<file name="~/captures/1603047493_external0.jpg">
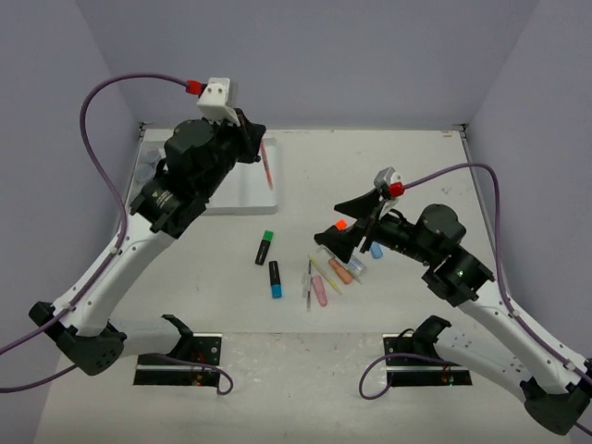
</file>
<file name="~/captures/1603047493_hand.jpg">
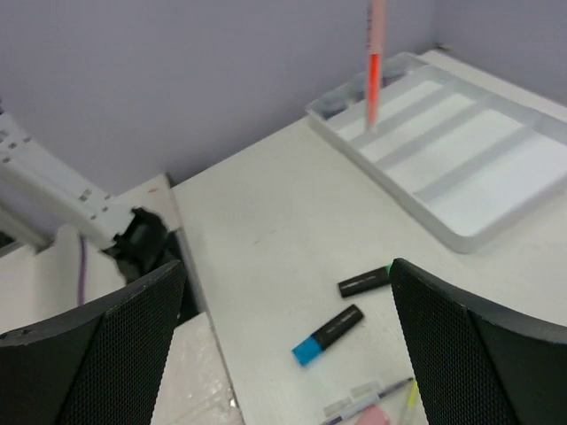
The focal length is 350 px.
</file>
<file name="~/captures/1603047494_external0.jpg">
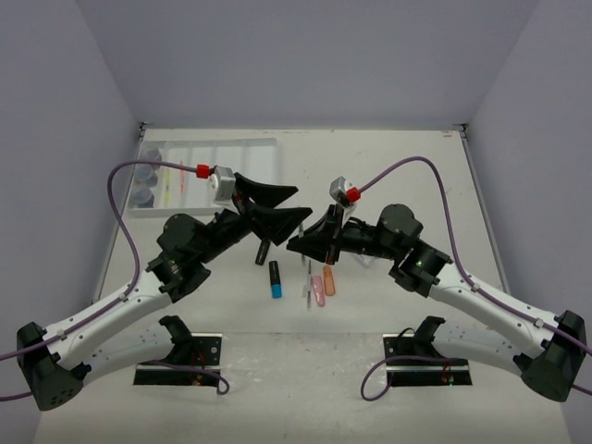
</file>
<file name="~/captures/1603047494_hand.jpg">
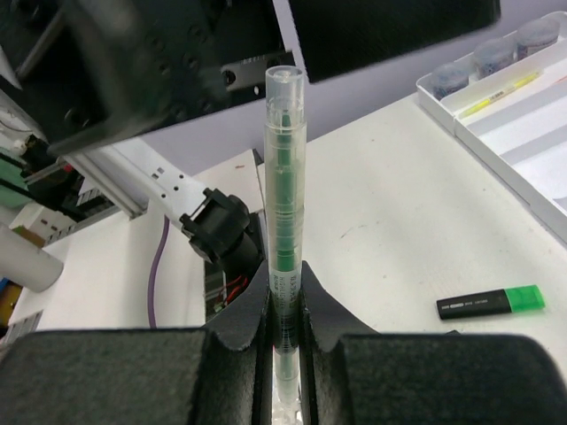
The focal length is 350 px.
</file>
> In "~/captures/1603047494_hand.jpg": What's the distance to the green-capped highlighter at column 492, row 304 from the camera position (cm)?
37.7
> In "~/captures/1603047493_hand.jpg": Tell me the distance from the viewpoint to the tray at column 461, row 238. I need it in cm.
45.7
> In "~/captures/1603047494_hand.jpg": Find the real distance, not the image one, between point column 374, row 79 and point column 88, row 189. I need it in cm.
90.9
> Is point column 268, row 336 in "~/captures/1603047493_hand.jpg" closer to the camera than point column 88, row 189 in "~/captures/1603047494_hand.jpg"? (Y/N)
Y
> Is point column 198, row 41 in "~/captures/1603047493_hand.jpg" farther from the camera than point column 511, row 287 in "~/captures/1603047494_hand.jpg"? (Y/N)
Y
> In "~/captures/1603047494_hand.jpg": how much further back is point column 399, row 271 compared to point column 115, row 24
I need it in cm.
36.6
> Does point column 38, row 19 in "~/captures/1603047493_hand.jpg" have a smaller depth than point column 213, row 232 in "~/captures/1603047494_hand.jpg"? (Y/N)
N
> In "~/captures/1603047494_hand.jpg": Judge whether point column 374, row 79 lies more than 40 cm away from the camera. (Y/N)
Y
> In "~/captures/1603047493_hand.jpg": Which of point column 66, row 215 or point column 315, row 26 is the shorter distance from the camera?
point column 66, row 215
